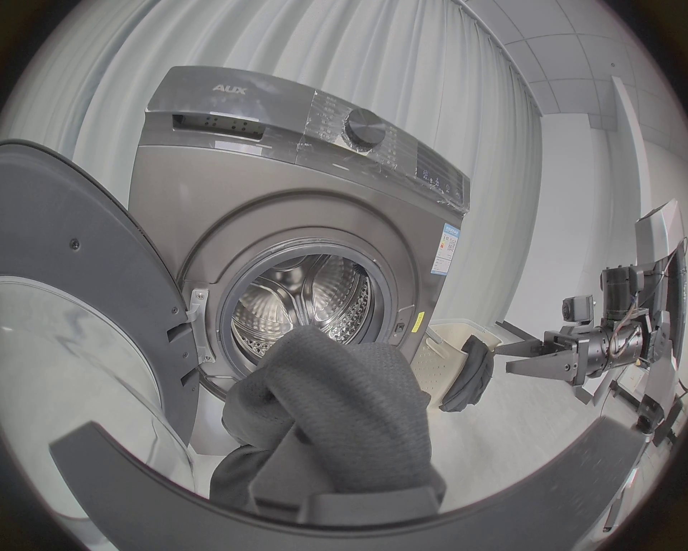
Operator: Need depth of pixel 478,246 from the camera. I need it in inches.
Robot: 45.2 in
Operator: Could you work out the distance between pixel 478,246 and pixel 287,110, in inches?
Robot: 56.0 in
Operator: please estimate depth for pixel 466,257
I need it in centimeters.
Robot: 112.4 cm
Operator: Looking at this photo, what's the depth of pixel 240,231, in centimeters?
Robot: 22.3 cm
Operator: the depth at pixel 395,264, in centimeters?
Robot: 34.3 cm
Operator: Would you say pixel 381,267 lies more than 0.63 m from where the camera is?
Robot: No
